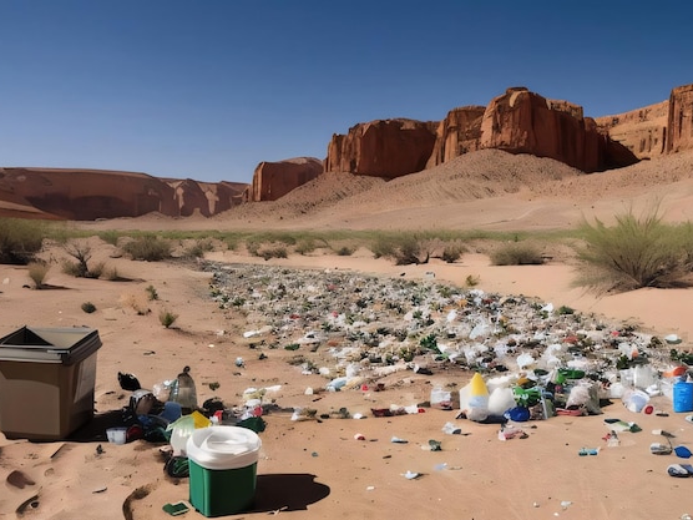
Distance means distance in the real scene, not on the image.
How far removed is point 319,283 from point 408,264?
7.38 meters

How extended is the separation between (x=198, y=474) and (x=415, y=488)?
1392mm

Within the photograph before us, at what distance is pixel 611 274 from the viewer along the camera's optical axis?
12333 mm

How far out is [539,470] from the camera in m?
4.08

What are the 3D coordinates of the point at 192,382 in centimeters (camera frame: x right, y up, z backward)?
(-140, -111, -543)

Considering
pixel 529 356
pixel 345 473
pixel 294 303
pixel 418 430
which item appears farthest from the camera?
pixel 294 303

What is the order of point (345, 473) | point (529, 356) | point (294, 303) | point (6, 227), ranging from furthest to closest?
point (6, 227) > point (294, 303) > point (529, 356) > point (345, 473)

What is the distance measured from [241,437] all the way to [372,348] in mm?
4955

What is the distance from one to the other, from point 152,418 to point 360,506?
2230 millimetres

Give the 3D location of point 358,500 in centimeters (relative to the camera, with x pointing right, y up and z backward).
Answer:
(7, -152, -376)

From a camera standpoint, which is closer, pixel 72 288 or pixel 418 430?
pixel 418 430

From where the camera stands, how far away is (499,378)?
6346mm

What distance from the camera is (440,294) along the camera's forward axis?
13673 mm

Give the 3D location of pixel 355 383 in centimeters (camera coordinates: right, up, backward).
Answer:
(11, -141, -681)

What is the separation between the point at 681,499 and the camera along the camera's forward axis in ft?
11.5

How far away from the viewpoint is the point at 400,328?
9.89 meters

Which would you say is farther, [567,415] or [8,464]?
[567,415]

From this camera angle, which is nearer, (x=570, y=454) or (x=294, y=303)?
(x=570, y=454)

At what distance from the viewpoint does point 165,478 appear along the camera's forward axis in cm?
413

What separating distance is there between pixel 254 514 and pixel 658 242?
35.0 ft

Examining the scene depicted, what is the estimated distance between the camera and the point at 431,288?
15.4 m

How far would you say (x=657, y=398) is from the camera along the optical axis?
219 inches

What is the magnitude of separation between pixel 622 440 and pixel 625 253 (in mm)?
8379
